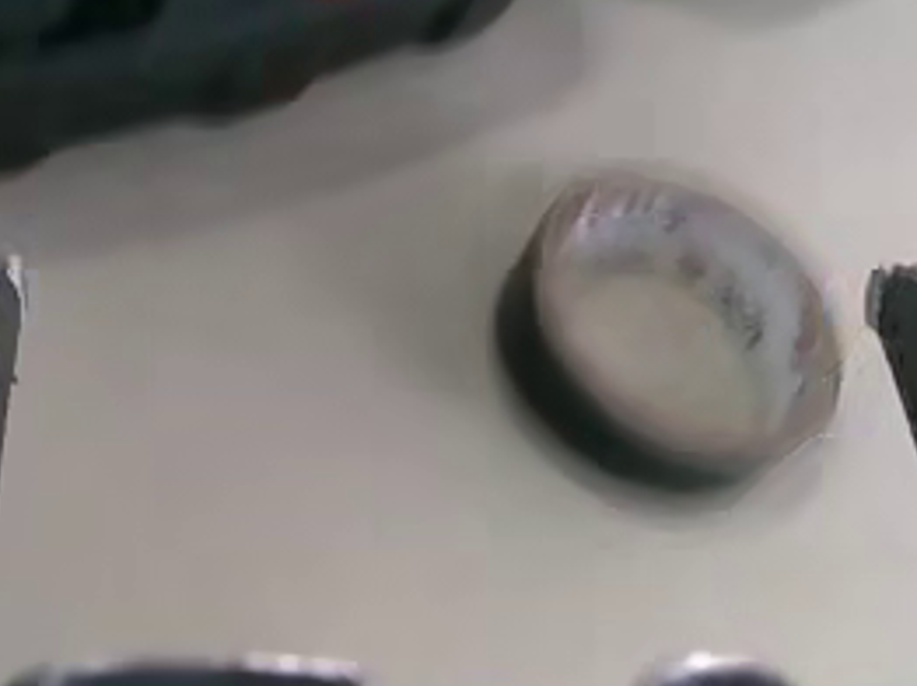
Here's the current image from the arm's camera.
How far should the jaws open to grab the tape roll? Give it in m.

0.050 m or so.

